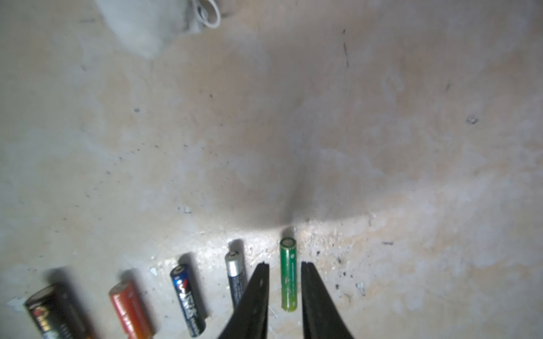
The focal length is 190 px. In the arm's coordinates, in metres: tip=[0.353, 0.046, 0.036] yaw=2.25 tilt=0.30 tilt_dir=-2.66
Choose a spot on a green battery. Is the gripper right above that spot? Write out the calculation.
Green battery: at (288, 279)
Spot straight below the gripper: (283, 256)
Gap right in the picture ≈ 0.004 m
Gap up in the picture ≈ -0.015 m
Picture right, in the arm's axes = (cos(yaw), sin(yaw)) = (cos(2.25), sin(2.25)) = (-0.628, 0.778)
Picture up, in the arm's axes = (-sin(yaw), cos(yaw)) = (-0.778, -0.628)
Move = gap right · picture right + gap up · picture up = 0.004 · (-0.628, 0.778) + (-0.015) · (-0.778, -0.628) = (0.009, 0.013) m
Goal = tip + move = (0.353, 0.046) + (0.009, 0.013) = (0.362, 0.059) m
Distance to move = √(0.009² + 0.013²) = 0.016 m
Lined up (within 0.02 m)? 0.016 < 0.02, so yes
